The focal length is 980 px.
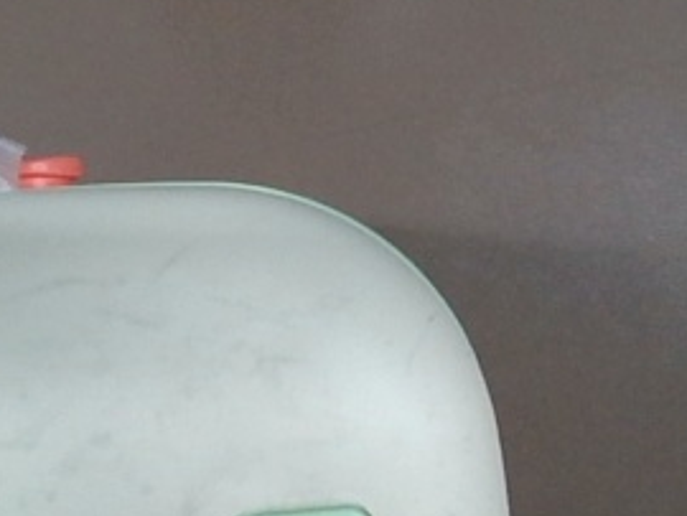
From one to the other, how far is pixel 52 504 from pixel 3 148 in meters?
0.07

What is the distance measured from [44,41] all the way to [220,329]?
0.22 m

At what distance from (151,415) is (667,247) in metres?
0.24

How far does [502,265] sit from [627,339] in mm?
53

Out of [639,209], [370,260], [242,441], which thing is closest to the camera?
[242,441]

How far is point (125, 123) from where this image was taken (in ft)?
1.17

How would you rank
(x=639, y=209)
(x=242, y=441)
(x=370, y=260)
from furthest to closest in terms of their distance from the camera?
(x=639, y=209) > (x=370, y=260) > (x=242, y=441)

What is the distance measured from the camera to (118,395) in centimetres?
17.4

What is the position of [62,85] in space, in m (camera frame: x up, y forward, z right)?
(0.062, 0.359, -0.101)

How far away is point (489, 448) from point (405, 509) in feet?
0.08

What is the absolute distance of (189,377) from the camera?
6.88 inches

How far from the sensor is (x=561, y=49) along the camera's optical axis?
0.35 metres

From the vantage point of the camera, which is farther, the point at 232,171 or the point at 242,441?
the point at 232,171

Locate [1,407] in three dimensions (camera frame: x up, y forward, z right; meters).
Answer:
(-0.026, 0.173, -0.059)

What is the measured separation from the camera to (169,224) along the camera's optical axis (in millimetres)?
187

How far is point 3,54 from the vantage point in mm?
359

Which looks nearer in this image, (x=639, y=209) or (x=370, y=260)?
(x=370, y=260)

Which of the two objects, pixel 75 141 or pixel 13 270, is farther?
pixel 75 141

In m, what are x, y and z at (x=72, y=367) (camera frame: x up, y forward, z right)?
(-0.019, 0.174, -0.047)

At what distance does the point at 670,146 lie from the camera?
353mm

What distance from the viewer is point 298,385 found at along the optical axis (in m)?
0.18

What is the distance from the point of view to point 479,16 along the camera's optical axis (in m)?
0.35

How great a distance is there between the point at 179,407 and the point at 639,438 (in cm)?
22.9
